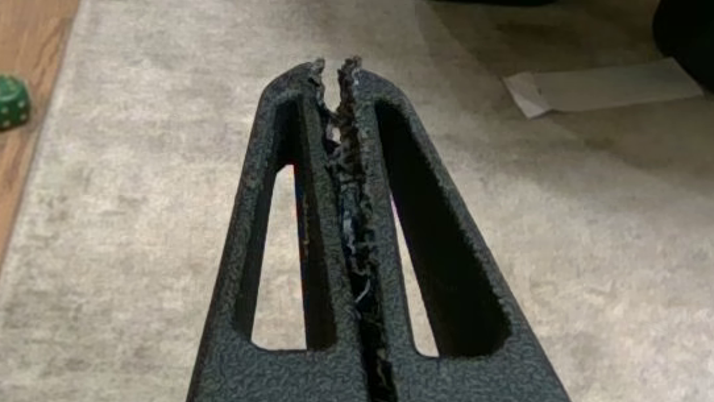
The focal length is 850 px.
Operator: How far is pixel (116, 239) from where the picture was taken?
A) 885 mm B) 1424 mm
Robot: A
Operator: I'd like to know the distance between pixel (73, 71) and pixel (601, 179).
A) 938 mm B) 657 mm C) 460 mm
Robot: B
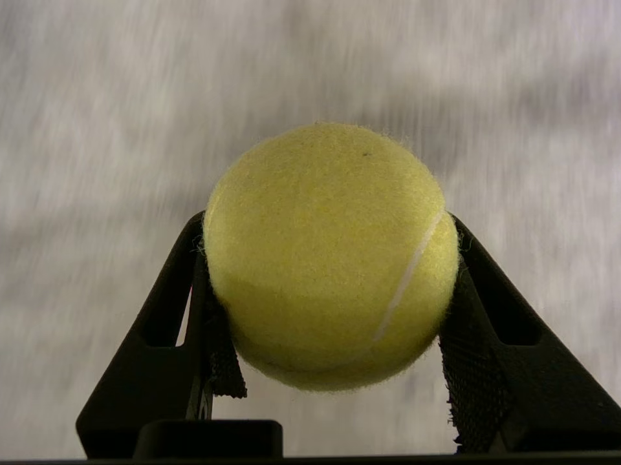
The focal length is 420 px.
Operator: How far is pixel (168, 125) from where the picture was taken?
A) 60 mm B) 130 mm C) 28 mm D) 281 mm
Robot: D
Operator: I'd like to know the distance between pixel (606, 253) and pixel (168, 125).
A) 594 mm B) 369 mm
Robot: B
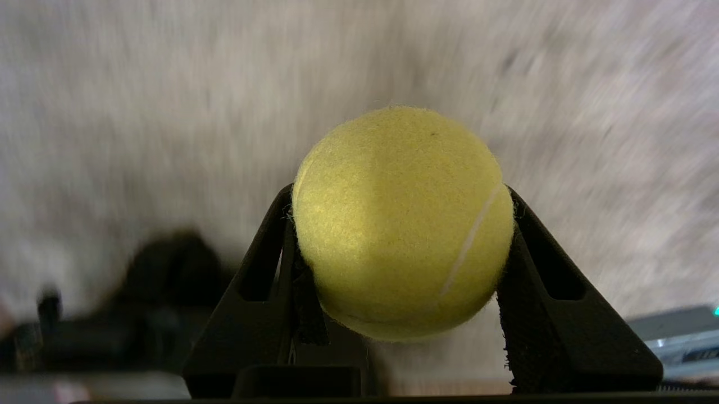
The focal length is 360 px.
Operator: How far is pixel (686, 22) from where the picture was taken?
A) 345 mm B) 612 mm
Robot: A
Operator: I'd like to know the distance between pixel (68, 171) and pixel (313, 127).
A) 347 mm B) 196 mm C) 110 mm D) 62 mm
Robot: A
